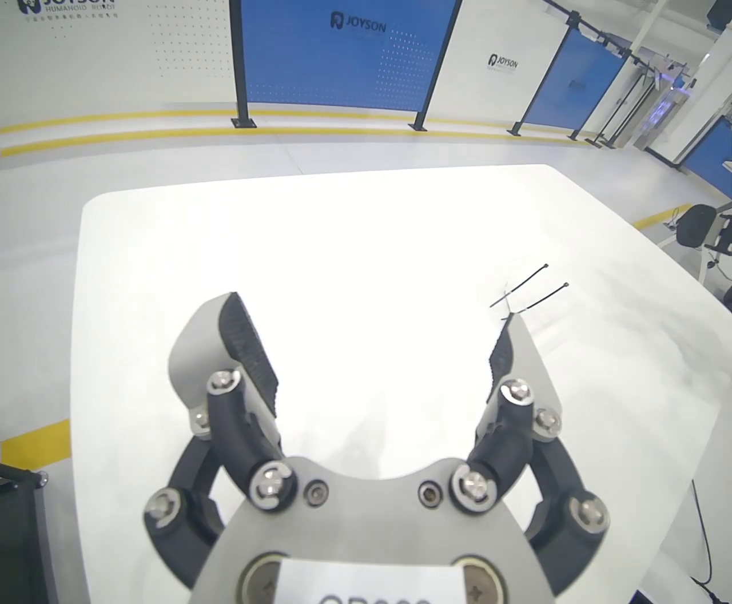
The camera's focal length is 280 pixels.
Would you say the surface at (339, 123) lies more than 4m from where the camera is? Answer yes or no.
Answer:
No.
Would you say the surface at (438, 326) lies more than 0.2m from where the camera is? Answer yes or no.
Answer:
Yes.
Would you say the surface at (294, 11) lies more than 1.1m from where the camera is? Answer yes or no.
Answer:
Yes.
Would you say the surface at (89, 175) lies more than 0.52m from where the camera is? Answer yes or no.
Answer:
Yes.
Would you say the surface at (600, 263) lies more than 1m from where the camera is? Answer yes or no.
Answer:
No.
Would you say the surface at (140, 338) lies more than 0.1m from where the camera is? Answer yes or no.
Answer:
Yes.
